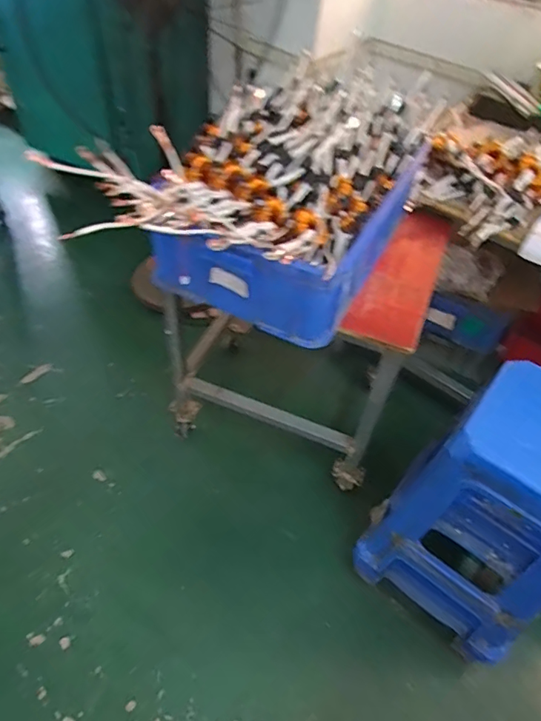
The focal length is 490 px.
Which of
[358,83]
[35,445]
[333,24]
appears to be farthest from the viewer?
[333,24]

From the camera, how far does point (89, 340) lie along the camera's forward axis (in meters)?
1.980

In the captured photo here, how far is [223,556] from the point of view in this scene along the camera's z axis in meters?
1.459

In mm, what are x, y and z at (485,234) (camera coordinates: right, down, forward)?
(534, -313, 1227)

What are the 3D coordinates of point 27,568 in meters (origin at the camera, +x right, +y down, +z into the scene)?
(-0.683, 0.587, 1.391)

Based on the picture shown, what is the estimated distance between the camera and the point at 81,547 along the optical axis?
4.770ft

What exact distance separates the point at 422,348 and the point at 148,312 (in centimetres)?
113.6

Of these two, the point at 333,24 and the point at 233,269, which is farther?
the point at 333,24

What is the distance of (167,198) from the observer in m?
0.871

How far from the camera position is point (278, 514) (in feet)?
5.215

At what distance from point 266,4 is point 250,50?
16.72 inches

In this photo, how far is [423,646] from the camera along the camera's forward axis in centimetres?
129.1

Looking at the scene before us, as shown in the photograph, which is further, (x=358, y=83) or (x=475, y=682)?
(x=475, y=682)

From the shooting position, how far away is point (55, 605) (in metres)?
1.333

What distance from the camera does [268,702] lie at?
1215 mm

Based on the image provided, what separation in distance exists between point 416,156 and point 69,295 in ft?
5.059

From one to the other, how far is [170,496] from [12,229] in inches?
66.29

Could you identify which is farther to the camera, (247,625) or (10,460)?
(10,460)

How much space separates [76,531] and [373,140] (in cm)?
134.8

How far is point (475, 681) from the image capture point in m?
1.241

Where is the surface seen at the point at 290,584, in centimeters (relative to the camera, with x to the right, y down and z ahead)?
(5.6, 64.4, 142.1)

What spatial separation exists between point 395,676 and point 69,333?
1624 millimetres

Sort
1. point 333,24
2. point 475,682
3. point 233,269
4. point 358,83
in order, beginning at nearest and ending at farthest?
point 233,269 < point 358,83 < point 475,682 < point 333,24
